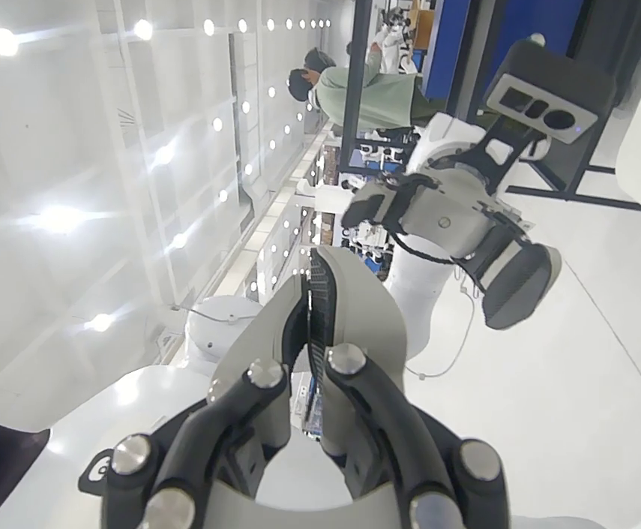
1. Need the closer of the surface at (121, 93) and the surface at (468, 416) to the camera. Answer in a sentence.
The surface at (468, 416) is closer.
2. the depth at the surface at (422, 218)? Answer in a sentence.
The surface at (422, 218) sits about 0.9ft away.
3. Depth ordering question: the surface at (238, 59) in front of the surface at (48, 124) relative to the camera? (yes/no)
No.
